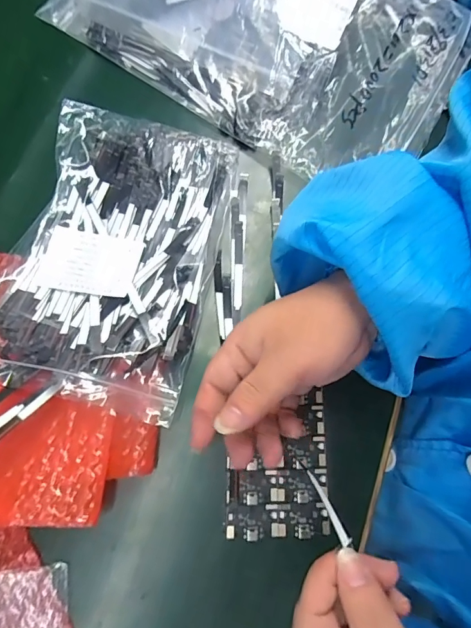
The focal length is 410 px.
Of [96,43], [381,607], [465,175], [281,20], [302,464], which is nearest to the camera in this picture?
[381,607]

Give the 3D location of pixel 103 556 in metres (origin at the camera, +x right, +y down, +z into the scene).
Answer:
(-0.086, 0.160, 0.281)

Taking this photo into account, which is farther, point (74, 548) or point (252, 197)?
point (252, 197)

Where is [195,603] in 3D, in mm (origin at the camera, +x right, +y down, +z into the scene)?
(-25, 191, 278)

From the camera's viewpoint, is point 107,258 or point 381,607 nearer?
point 381,607

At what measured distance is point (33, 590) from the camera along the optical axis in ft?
0.892

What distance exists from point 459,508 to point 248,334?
16.5cm

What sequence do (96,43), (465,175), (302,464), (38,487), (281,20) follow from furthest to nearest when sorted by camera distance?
(96,43) → (281,20) → (302,464) → (38,487) → (465,175)

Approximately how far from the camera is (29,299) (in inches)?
12.11

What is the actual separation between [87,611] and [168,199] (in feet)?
0.962

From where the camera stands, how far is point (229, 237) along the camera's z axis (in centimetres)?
33.7

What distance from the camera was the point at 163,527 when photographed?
0.289m

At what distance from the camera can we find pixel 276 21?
13.20 inches

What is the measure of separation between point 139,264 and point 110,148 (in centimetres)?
10.7

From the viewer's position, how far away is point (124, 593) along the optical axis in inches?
10.98

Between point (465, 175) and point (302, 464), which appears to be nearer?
point (465, 175)

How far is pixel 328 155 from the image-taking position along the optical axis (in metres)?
0.350

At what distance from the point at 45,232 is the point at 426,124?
338mm

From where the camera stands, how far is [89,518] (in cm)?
26.2

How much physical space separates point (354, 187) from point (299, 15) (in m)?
0.205

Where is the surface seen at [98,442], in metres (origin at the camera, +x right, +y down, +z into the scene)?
(-0.089, 0.084, 0.278)

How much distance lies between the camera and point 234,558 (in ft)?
0.929

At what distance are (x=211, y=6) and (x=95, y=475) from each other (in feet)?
1.250
